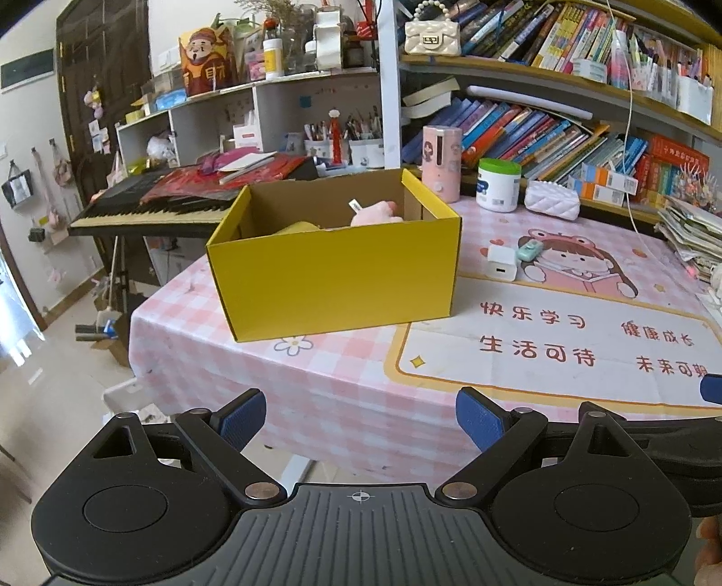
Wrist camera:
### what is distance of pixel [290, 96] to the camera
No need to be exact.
approximately 95 centimetres

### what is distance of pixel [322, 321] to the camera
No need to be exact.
approximately 35 centimetres

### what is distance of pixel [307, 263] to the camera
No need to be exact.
approximately 30 centimetres

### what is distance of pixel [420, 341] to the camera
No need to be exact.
approximately 34 centimetres

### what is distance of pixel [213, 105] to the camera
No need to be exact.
approximately 106 centimetres

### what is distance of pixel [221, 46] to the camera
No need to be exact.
approximately 73 centimetres

